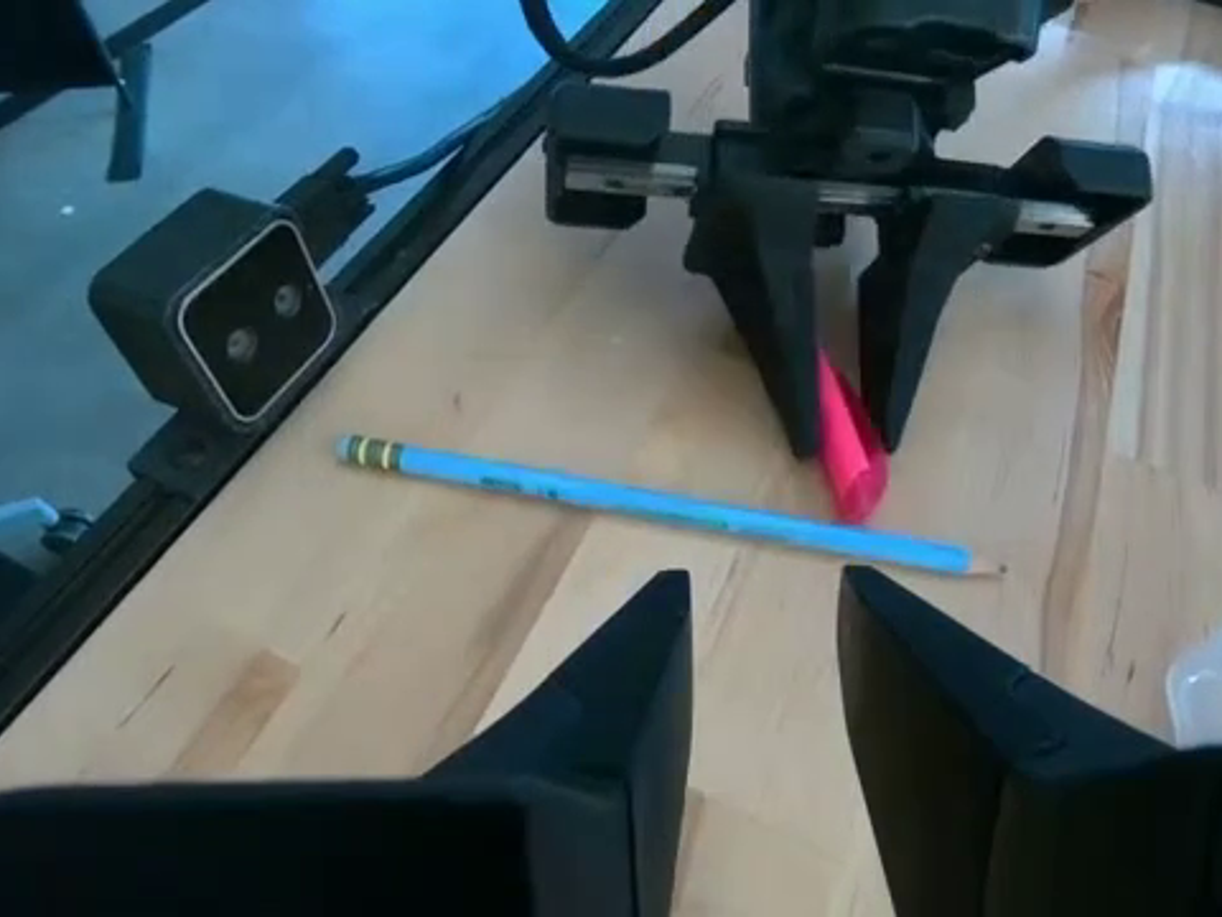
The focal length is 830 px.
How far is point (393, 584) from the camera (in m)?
0.212
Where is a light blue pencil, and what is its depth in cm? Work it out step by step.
Pixel: (375, 454)
Edge pixels: (339, 446), (1005, 569)
Size in pixels = √((1005 - 339)² + (569 - 446)²) = 677 px
Physical size ≈ 19.0 cm
Distance = focal length × physical size / size in pixels = 830 × 19.0 / 677 = 23.3 cm
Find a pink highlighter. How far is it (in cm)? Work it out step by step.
Pixel: (851, 444)
Edge pixels: (820, 349), (870, 512)
Size in pixels = √((870 - 820)² + (512 - 349)²) = 170 px
Physical size ≈ 5.3 cm
Distance = focal length × physical size / size in pixels = 830 × 5.3 / 170 = 25.9 cm
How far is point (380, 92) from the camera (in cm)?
169.7
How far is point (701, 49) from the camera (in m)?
0.369
